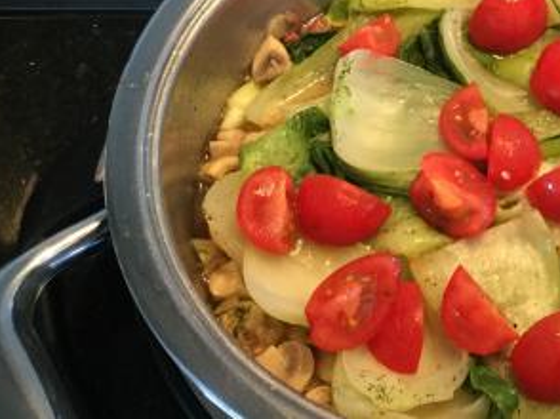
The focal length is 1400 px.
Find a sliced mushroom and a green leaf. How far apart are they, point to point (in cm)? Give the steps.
Sliced mushroom: at (250, 324), depth ≈ 49.4 cm
Green leaf: at (288, 143), depth ≈ 52.4 cm
Difference in the image plane ≈ 6.4 cm
Depth difference = 52.4 − 49.4 = 3.0 cm
Straight-line distance = √(difference in the image plane² + depth difference²) = √(6.4² + 3.0²) = 7.1 cm
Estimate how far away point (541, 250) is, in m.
0.493
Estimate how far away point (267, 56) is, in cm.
56.4
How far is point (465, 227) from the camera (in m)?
0.494
